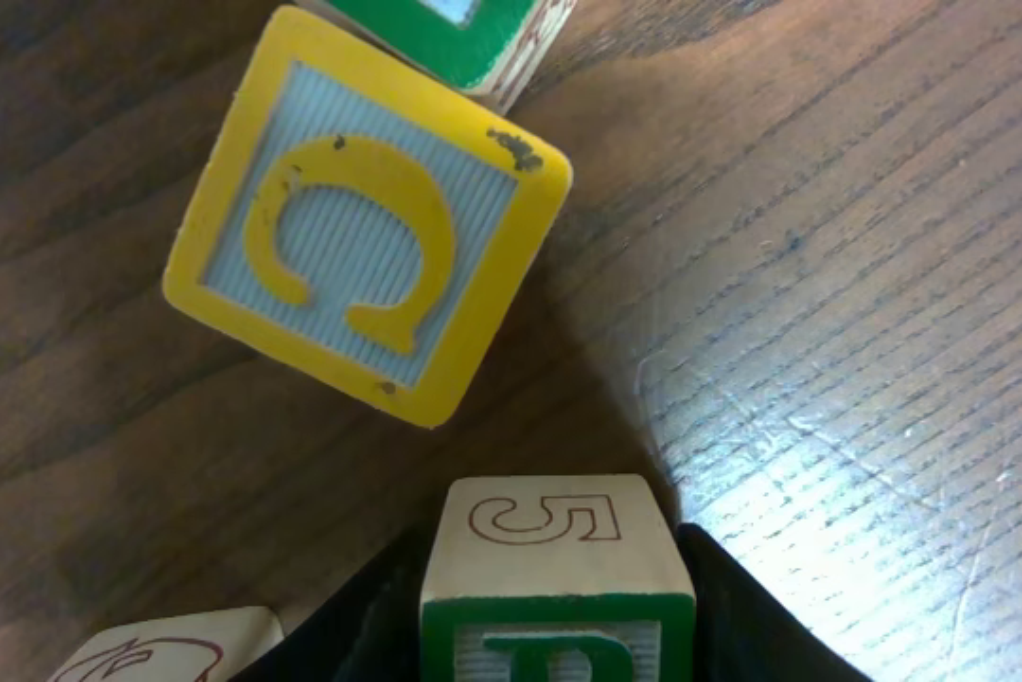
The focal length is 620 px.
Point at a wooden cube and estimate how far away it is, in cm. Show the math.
Location: (555, 603)
Opposite edges: (426, 578), (687, 578)
Apparent size = 687 - 426 = 261 px
Real size: about 3.0 cm
Depth = focal length * real size / apparent size = 620 * 3.0 / 261 = 7.1 cm
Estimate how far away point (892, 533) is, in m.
0.098
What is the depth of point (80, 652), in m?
0.090
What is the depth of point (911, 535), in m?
0.098
